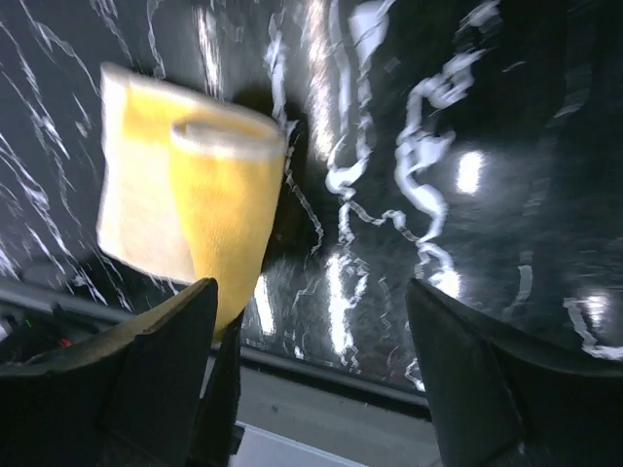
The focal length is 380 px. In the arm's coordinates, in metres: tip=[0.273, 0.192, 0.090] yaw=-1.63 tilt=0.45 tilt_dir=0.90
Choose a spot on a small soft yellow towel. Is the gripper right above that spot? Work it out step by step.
Small soft yellow towel: at (196, 161)
Spot straight below the gripper: (366, 192)
Offset right in the picture: about -0.075 m
Offset up in the picture: about 0.026 m
Picture right, in the arm's axes = (cos(yaw), sin(yaw)) = (cos(-1.63), sin(-1.63)) = (-0.059, -0.998)
Picture up, in the arm's axes = (-sin(yaw), cos(yaw)) = (0.998, -0.059)
Move = offset right * picture right + offset up * picture up = -0.075 * (-0.059, -0.998) + 0.026 * (0.998, -0.059) = (0.030, 0.073) m
New position = tip + move = (0.273, 0.192) + (0.030, 0.073) = (0.303, 0.265) m
Distance to move = sqrt(0.030^2 + 0.073^2) = 0.079 m
Lined up (within 0.02 m)? 0.079 >= 0.02, so no
